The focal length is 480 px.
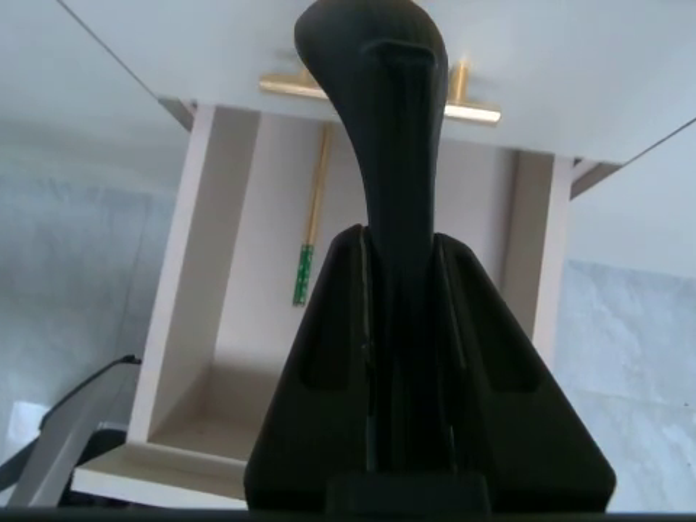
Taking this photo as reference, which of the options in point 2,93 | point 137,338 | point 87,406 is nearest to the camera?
point 2,93

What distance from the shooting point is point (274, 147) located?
596mm

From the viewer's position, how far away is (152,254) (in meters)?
1.018

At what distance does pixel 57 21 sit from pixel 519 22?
0.988ft

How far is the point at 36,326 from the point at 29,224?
0.731 feet

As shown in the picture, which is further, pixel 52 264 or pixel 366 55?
pixel 52 264

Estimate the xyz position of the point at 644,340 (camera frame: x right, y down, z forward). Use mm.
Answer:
(570, 152, 889)

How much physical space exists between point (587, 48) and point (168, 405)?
452 mm

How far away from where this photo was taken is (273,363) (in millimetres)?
565

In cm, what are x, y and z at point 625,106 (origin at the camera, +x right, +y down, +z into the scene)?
(20.5, -11.4, 34.2)

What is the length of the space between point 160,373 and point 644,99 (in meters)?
0.448

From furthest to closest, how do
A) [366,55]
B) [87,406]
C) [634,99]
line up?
[87,406], [634,99], [366,55]

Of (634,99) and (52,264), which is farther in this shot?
(52,264)

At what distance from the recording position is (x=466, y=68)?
315 millimetres

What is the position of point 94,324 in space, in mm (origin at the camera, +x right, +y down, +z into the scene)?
(-533, 133, 1015)

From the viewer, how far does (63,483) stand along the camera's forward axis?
71.0 centimetres

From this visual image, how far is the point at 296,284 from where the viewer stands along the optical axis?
0.570 metres

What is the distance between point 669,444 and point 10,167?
133.6 cm

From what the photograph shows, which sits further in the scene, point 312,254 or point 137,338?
point 137,338

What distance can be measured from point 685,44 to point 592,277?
0.719 m

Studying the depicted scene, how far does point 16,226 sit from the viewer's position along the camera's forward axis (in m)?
1.044

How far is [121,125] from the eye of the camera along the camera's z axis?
1.719ft

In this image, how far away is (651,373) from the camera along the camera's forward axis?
884mm
